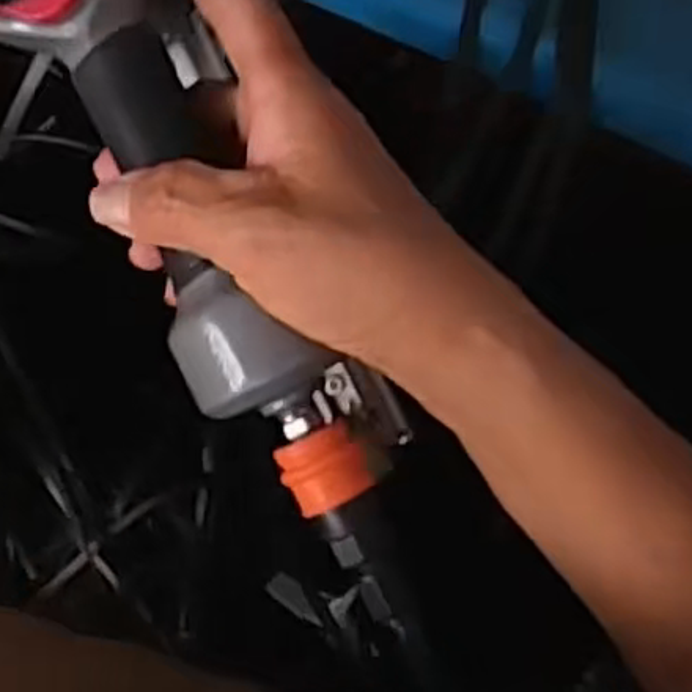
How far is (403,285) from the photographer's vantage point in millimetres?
295

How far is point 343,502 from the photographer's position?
33.1cm

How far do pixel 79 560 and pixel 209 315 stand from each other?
560 mm

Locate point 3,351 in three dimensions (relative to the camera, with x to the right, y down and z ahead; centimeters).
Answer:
(-28.7, 0.5, 84.7)

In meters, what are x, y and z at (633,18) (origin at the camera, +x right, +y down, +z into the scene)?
(0.150, -0.175, 0.576)

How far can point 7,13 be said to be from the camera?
305mm

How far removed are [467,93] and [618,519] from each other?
27.8 centimetres

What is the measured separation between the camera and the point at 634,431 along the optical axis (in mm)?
321

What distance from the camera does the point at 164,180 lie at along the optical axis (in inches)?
11.83

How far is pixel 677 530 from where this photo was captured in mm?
318

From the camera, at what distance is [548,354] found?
0.31m

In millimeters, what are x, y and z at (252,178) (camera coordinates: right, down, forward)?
(-27, -48, 298)

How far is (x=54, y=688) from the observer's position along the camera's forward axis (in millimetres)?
500

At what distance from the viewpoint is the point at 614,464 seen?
31.6cm

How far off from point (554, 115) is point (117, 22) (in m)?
0.28
